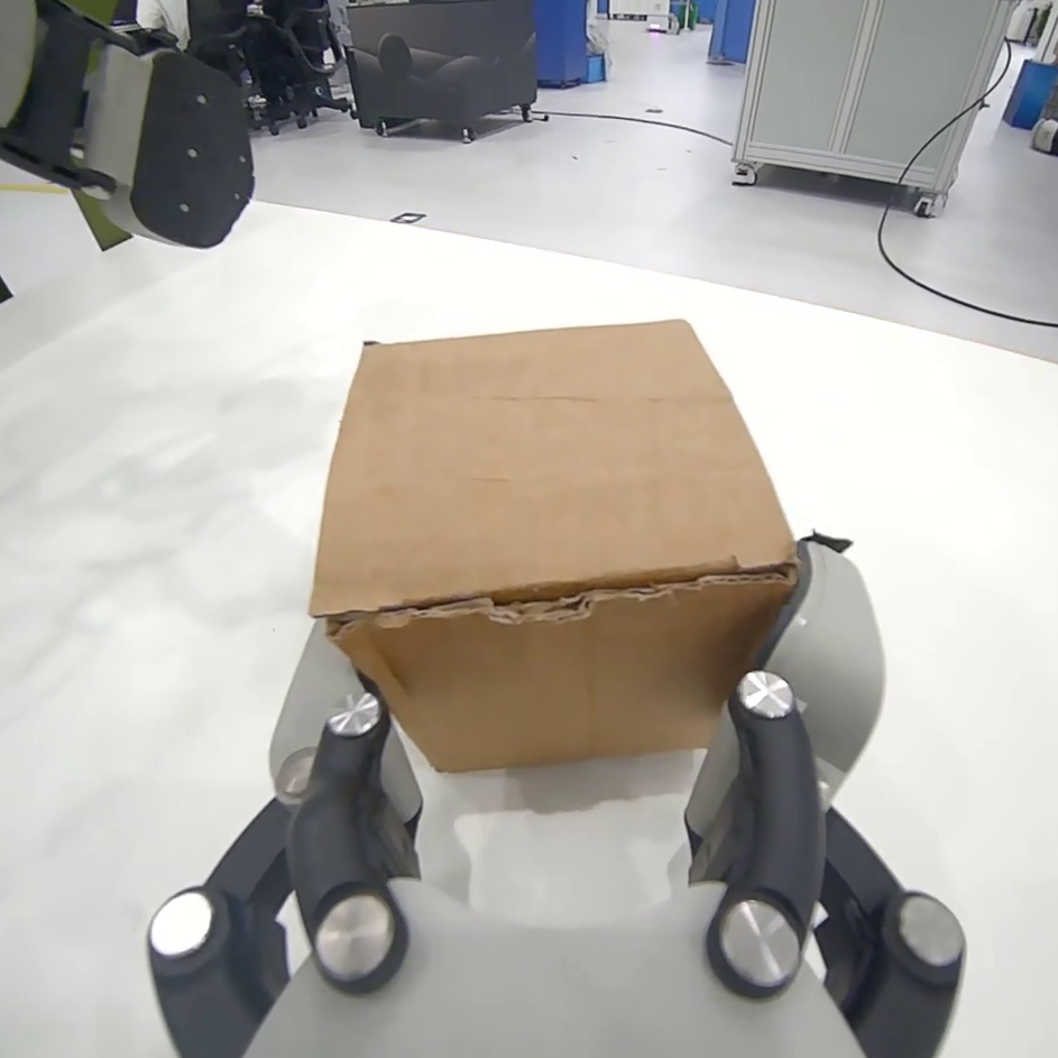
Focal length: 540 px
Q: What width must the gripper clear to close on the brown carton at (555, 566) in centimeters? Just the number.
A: 8.0
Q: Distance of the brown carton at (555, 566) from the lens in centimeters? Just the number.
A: 8.8
